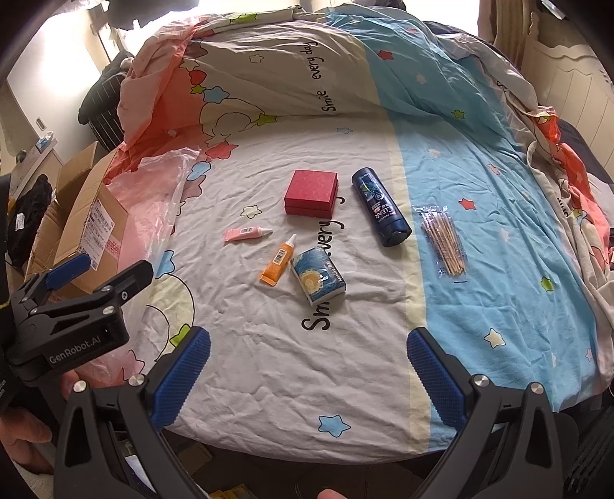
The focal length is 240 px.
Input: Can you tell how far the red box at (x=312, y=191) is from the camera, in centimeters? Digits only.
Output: 32.9
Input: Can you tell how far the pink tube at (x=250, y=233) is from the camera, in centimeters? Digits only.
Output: 33.4
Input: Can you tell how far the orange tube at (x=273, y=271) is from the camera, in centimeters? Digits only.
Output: 30.5
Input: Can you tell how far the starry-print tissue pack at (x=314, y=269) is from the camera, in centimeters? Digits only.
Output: 28.1
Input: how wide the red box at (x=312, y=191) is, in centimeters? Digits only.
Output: 7.2
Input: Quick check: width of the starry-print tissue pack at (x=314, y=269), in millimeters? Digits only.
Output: 46
